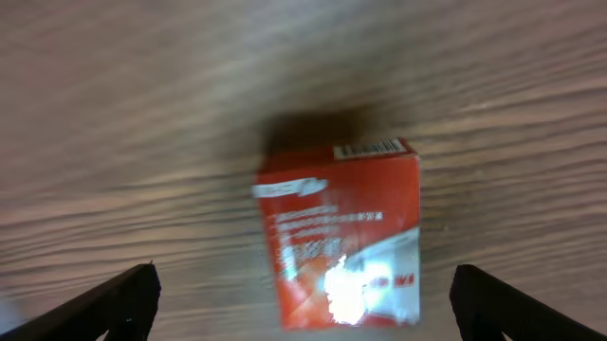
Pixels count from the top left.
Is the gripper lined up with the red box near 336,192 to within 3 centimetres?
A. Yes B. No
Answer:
A
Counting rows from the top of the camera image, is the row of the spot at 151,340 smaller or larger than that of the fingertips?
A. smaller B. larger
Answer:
B
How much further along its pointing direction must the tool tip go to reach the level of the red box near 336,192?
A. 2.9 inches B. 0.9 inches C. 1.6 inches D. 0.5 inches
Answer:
C
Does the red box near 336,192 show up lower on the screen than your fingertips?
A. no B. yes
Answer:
A
